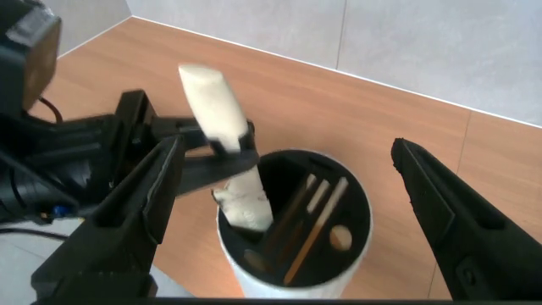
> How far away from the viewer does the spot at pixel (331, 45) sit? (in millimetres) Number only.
698
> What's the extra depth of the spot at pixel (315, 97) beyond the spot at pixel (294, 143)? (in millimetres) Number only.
114
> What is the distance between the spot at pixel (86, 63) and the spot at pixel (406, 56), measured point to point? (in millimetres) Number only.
920
